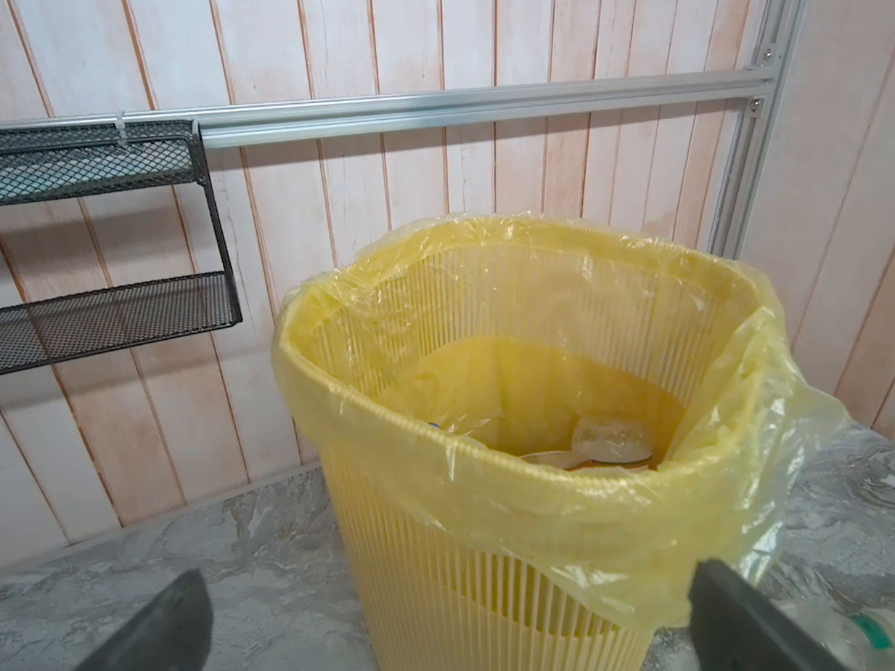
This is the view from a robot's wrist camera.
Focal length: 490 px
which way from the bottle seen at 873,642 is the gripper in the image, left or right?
left
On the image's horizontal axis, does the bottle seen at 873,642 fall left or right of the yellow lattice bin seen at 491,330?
right
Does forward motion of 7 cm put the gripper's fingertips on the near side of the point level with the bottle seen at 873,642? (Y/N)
Y
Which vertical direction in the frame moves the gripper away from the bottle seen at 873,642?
up
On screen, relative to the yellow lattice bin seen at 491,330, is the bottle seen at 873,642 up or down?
down
